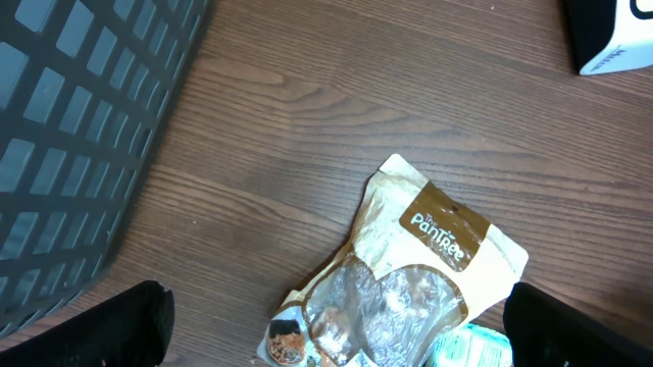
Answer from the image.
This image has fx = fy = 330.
- How much space is there between your fingertips and the snack pouch located at (427, 264)?
A: 12.7 centimeters B: 21.2 centimeters
- B
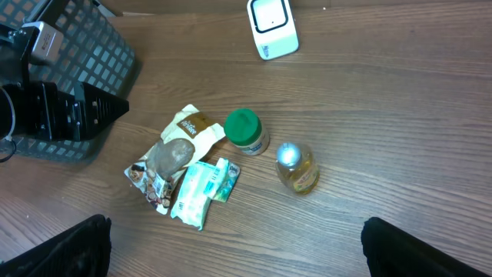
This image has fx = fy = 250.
- How much space is there between your fingertips and the bottle located at (297, 170)?
A: 24.8 centimeters B: 17.1 centimeters
- A
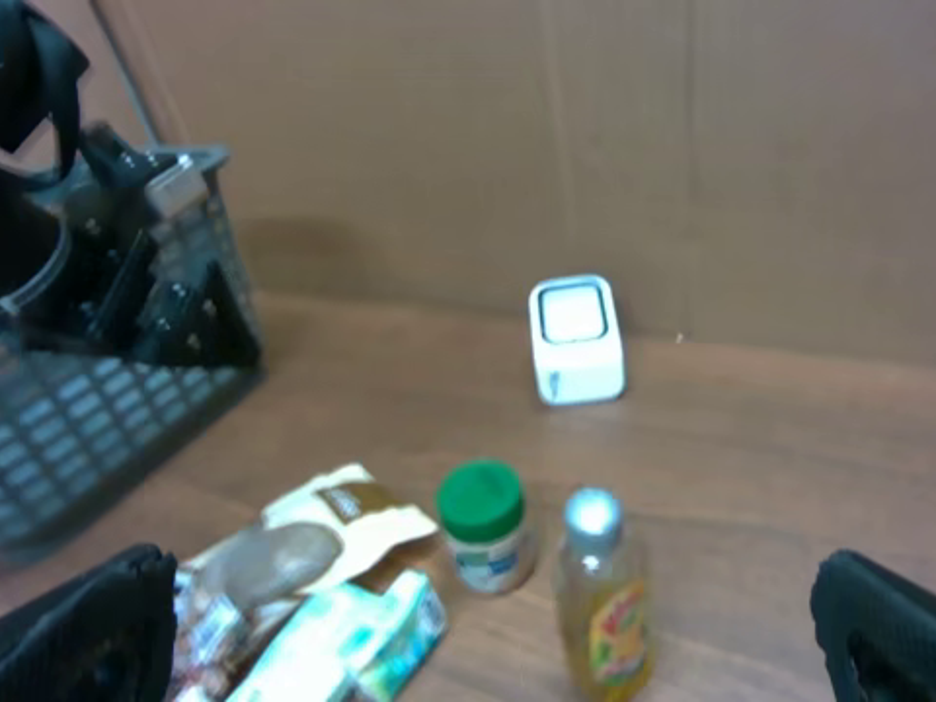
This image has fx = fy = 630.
- How much space is there between your fingertips and the bottle located at (603, 564)?
A: 10.4 centimeters B: 27.1 centimeters C: 16.7 centimeters
- B
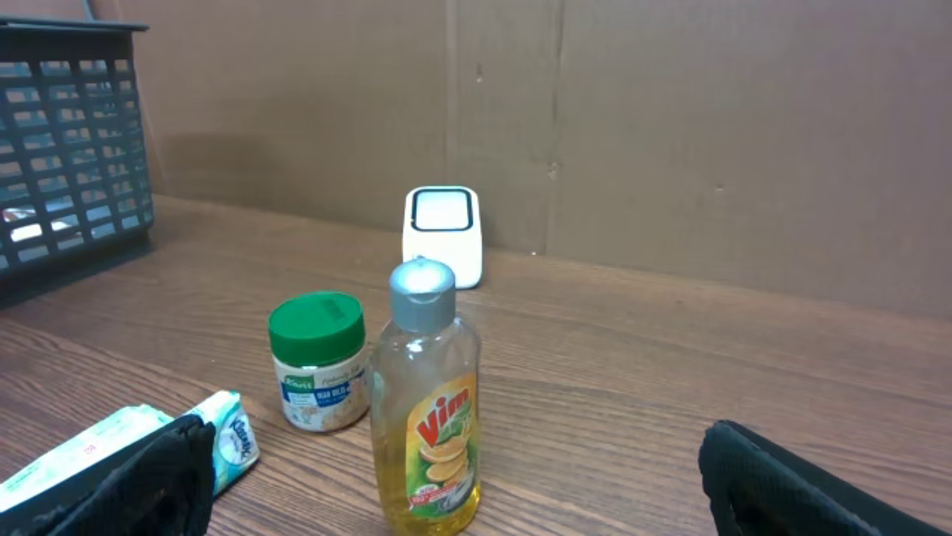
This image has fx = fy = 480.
- How much space is there between your fingertips and the bottle located at (424, 359)?
A: 9.3 centimeters B: 6.4 centimeters C: 13.5 centimeters
- C
